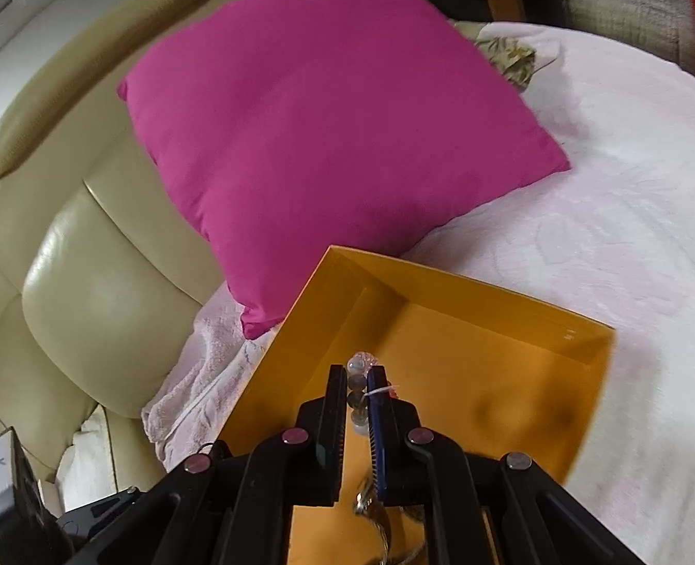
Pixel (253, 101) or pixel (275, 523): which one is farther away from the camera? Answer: Pixel (253, 101).
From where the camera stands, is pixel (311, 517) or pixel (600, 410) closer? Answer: Pixel (600, 410).
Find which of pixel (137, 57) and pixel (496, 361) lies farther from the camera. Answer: Pixel (137, 57).
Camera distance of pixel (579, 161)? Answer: 11.1 inches.
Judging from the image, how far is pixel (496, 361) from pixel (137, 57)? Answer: 24.8 inches.
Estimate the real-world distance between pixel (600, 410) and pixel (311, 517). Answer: 8.6 inches.
